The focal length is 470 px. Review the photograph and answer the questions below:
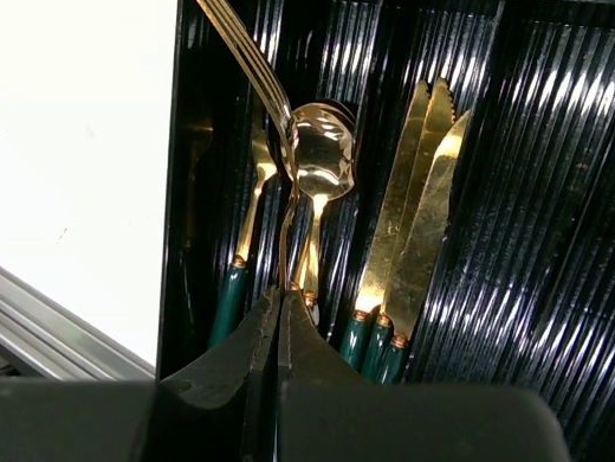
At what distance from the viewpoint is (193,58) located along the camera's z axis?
213mm

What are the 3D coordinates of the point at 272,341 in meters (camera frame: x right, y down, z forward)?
(-0.007, 0.023, 0.098)

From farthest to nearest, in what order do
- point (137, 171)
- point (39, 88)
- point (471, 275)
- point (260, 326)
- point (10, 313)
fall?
point (10, 313) > point (39, 88) > point (137, 171) > point (471, 275) > point (260, 326)

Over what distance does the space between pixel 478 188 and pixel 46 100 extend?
30.1 cm

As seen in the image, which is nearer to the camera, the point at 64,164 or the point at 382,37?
the point at 382,37

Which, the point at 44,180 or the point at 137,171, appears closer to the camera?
the point at 137,171

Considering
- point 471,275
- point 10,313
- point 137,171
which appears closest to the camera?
point 471,275

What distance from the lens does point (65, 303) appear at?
37.5cm

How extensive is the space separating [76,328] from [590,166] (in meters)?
0.373

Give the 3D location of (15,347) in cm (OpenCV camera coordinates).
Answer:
(-26.8, 10.7, 41.7)

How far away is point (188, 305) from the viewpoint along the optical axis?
0.261 metres

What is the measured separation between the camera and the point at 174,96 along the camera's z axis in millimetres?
211

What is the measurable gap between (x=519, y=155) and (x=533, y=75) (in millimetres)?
31

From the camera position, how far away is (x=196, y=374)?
3.10 inches

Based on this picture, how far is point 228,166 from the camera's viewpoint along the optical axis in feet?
0.840

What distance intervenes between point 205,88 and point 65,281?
23.1cm

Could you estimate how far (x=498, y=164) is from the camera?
19.3cm

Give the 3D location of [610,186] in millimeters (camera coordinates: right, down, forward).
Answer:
(116, -17, 178)

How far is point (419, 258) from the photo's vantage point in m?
0.214

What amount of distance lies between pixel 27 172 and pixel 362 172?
282mm

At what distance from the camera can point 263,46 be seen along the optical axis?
0.222m

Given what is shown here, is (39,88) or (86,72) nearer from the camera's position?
(86,72)

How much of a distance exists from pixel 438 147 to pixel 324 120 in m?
0.049
